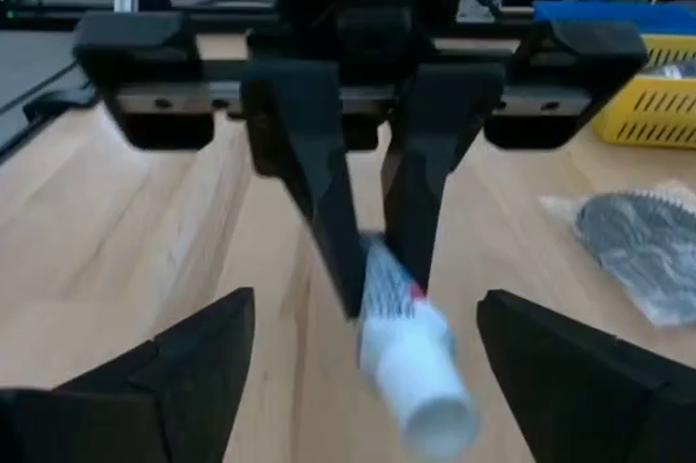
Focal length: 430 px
> fingers -> the yellow tray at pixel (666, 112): lateral, vertical, depth? Report lengths in inches. Roughly is fine. Spell it out.
right nine inches, up one inch, forward eight inches
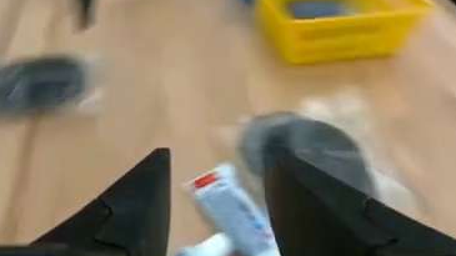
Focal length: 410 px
> fingers -> the white tube at pixel (226, 204): lateral, vertical, depth? Report lengths in inches. Roughly is fine. Spell it out.
right one inch, down four inches, forward five inches
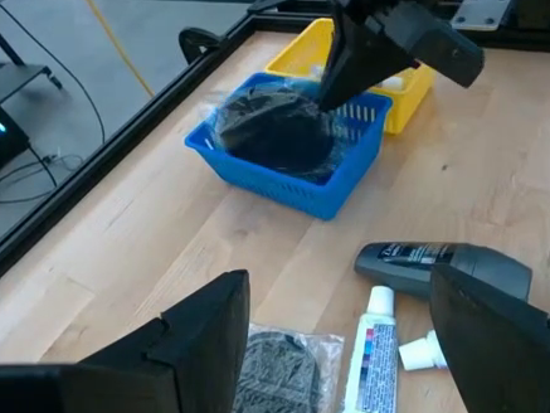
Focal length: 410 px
> fingers -> the white tube at pixel (369, 399): lateral, vertical, depth? Report lengths in inches. Roughly is fine. Spell it out.
right one inch, down five inches, forward four inches
